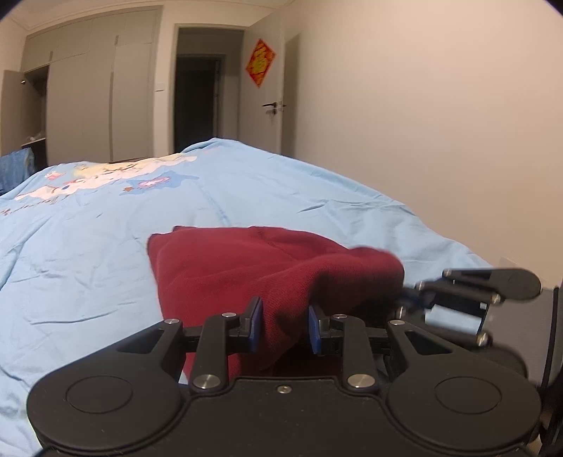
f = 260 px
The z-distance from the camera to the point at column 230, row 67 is 3.4 m.
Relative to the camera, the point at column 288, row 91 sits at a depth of 2.5 m.
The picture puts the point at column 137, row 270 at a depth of 0.3 m.
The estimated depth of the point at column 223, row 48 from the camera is 3.1 m.
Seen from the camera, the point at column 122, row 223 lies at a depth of 0.5 m.
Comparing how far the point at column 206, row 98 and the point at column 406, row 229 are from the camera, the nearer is the point at column 406, row 229.
